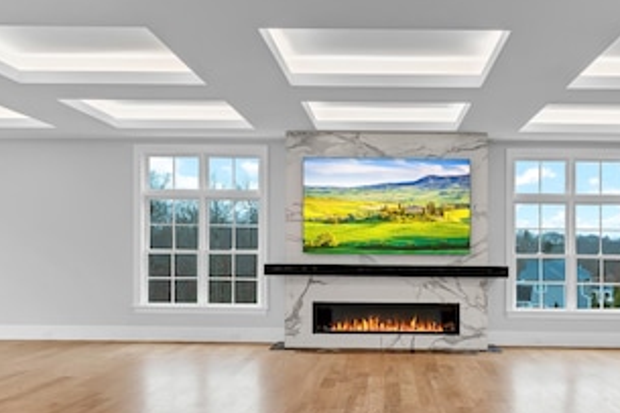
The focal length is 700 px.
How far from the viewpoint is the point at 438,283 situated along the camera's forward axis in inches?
348

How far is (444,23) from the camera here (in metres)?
4.79

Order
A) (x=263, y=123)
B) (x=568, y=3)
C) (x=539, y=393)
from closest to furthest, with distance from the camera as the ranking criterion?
(x=568, y=3) → (x=539, y=393) → (x=263, y=123)

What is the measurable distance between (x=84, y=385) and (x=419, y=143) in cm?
492

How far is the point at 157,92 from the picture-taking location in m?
7.10

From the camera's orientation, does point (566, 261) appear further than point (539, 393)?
Yes

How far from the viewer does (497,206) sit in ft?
30.6

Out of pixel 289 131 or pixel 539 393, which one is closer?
pixel 539 393

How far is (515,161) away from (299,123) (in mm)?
3070

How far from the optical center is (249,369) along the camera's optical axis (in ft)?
23.9

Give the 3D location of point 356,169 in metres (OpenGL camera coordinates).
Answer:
(0.62, 0.46, -9.07)

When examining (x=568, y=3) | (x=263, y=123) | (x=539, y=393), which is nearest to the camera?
(x=568, y=3)

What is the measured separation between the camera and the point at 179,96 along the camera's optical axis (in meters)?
7.22

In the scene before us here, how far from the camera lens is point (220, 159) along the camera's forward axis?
32.7 feet

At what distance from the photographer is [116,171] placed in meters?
10.0

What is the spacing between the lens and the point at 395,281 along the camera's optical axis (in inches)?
351

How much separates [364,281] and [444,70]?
3241 mm

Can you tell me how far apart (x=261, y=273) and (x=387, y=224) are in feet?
6.34

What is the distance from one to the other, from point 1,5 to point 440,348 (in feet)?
19.9

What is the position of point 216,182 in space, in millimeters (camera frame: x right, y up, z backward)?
(-1264, 321, -9946)

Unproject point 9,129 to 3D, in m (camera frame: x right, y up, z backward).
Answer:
(-3.77, 0.95, -9.43)

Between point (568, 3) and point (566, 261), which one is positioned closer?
point (568, 3)

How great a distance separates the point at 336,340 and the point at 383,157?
95.3 inches
